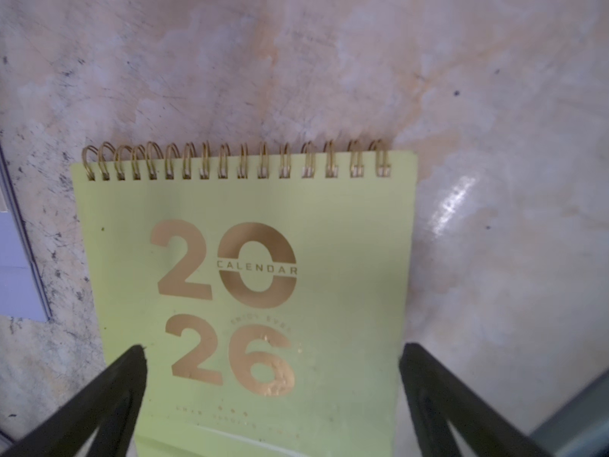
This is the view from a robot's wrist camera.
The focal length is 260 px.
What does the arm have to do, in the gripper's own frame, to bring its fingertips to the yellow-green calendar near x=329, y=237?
21 millimeters right / 39 millimeters up / 22 millimeters forward

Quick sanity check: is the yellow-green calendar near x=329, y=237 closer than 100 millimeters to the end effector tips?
yes

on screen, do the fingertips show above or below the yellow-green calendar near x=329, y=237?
below

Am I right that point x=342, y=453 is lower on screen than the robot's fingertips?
yes

